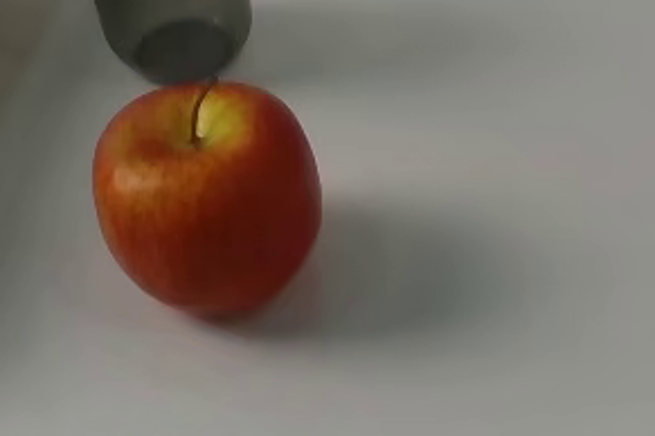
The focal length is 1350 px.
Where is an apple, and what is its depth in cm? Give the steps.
Location: (205, 174)
Edges: (180, 86), (237, 313)
Size in pixels = √((237 − 180)² + (313 − 86)²) = 234 px
Actual size ≈ 8.2 cm
Depth = focal length × actual size / size in pixels = 1350 × 8.2 / 234 = 47.3 cm
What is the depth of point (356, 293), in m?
0.493
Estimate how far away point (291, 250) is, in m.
0.464
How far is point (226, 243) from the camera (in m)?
0.446
